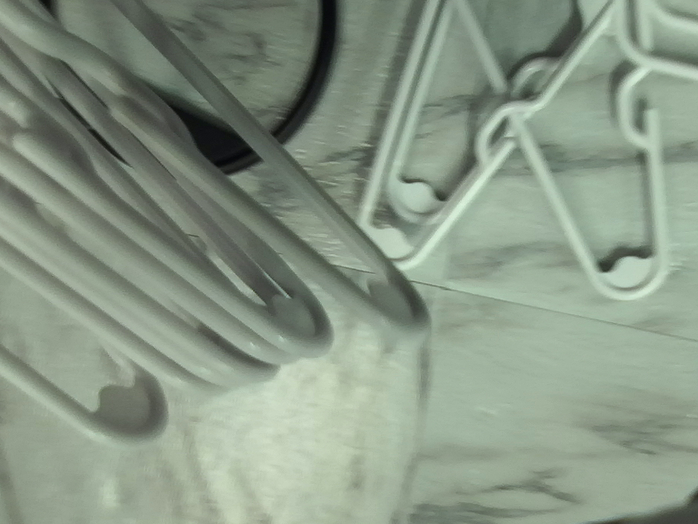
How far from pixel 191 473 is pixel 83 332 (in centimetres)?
9.7

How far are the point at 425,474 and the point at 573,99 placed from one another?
0.198 m

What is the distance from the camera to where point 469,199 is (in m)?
0.386

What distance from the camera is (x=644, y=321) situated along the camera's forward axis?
14.55 inches

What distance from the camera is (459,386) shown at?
40.2 centimetres

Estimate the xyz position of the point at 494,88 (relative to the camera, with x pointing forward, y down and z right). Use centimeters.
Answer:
(38.4, -8.1, 6.8)

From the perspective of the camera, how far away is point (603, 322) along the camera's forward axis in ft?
1.234

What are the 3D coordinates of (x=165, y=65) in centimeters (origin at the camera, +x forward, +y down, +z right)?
(44.0, -9.8, -9.0)

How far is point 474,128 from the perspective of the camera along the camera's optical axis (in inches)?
15.34

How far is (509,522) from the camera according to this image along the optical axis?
399 mm

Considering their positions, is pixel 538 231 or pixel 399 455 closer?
pixel 538 231

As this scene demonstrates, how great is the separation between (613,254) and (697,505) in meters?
0.308

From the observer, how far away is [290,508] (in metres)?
0.439

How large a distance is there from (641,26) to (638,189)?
7.1 cm

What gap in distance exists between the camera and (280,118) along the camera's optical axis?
1.385 feet

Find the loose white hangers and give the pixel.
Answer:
[657, 191]

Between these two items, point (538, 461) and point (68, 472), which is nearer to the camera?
point (538, 461)

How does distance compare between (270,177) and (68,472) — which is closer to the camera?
(270,177)
